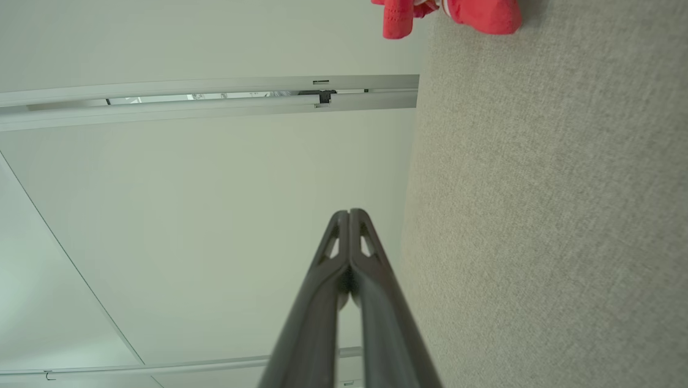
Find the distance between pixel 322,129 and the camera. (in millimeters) 719
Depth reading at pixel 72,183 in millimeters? 720
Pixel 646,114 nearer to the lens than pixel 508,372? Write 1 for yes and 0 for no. 1
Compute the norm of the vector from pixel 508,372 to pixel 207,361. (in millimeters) 1263
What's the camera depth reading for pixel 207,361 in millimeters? 1157
